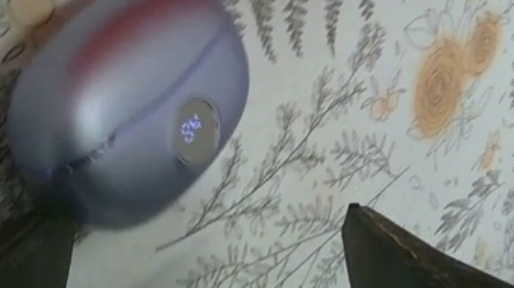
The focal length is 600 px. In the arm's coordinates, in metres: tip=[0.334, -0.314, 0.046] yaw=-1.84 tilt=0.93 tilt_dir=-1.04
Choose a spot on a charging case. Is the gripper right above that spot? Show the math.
Charging case: pixel (125, 108)
Going straight down, the gripper lands at: (143, 190)
Error right in the image ≈ -0.026 m
Error up in the image ≈ 0.031 m
Image right, in the arm's axes = (cos(yaw), sin(yaw)) = (cos(-1.84), sin(-1.84)) = (-0.266, -0.964)
Image up, in the arm's axes = (-sin(yaw), cos(yaw)) = (0.964, -0.266)
Move = error right × image right + error up × image up = -0.026 × (-0.266, -0.964) + 0.031 × (0.964, -0.266) = (0.037, 0.017) m
New position = tip + move = (0.334, -0.314) + (0.037, 0.017) = (0.371, -0.297) m
Length of the move = √(0.037² + 0.017²) = 0.041 m
Lined up (within 0.02 m)? 0.041 ≥ 0.02, so no
